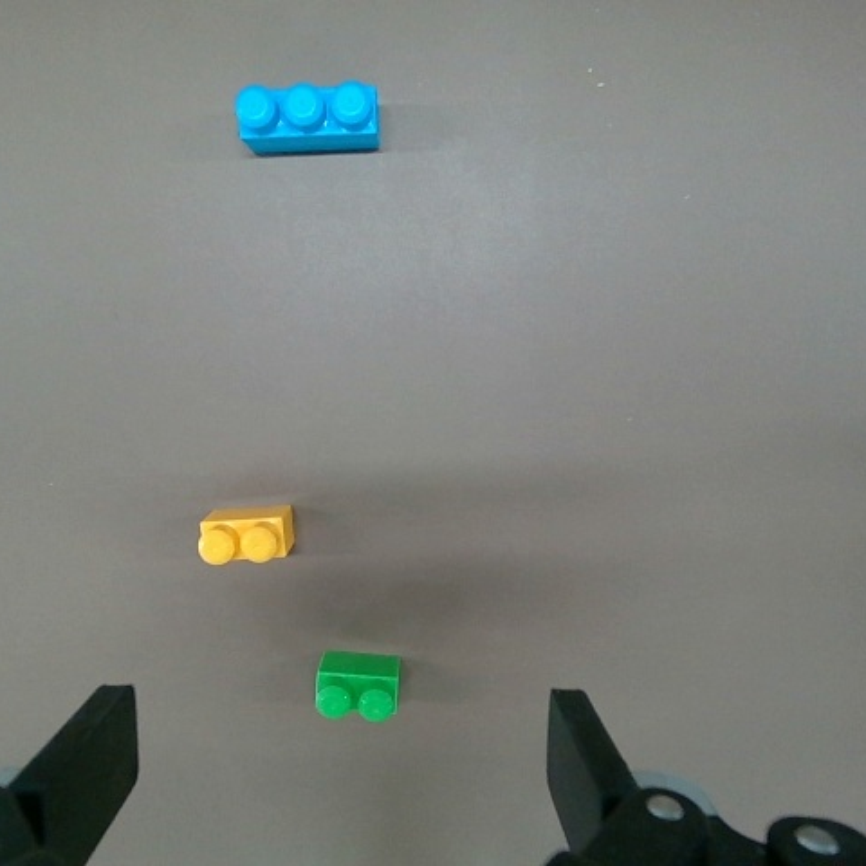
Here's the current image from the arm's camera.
Can you estimate how wide the yellow block actually is? Tell me briefly.

Something like 3.9 centimetres.

What's the camera's distance to the yellow block? Tell me briefly.

I'd say 51.7 centimetres.

how long is the thing, the yellow block
Tell me briefly.

I make the yellow block about 6.8 centimetres.

